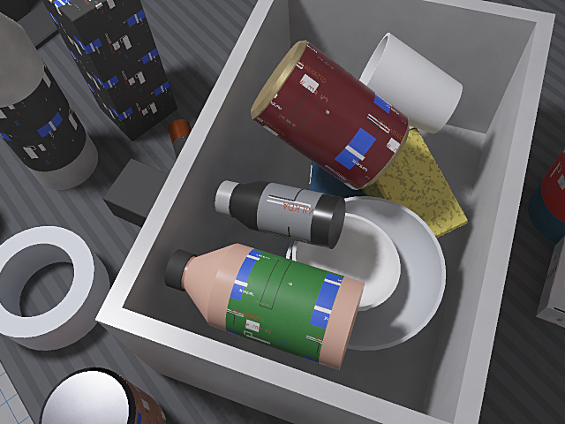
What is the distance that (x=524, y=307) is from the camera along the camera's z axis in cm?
55.5

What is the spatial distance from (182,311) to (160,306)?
60 millimetres

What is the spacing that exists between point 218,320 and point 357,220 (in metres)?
0.160

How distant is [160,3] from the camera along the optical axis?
0.779 m

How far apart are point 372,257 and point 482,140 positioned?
241mm

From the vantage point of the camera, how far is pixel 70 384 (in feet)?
1.419

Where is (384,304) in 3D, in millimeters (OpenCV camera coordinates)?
(87, 78, 483)

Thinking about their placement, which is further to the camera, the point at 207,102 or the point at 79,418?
the point at 207,102

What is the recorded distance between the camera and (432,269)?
0.471m

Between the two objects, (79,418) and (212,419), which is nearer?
(79,418)

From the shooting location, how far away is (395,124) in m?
0.437

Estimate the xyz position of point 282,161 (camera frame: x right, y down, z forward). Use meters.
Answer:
(-0.001, -0.058, 0.644)

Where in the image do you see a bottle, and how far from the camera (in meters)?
(283, 211), 0.444 meters

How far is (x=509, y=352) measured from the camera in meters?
0.536

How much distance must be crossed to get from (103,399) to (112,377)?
17 mm

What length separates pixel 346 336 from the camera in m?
0.377

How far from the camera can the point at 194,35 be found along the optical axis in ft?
2.449

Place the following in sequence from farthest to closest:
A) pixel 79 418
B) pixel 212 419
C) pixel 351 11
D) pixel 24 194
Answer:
pixel 24 194 → pixel 351 11 → pixel 212 419 → pixel 79 418
